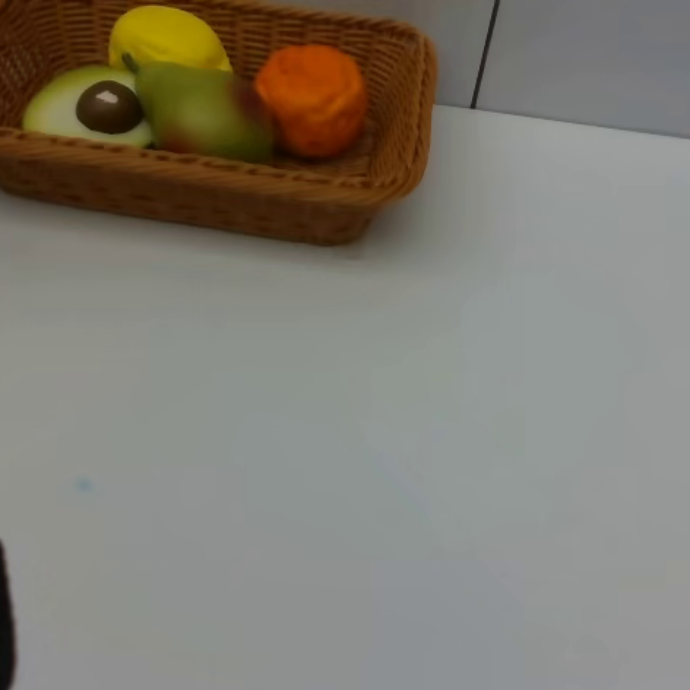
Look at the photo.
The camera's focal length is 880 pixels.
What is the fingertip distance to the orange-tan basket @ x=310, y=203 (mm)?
389 mm

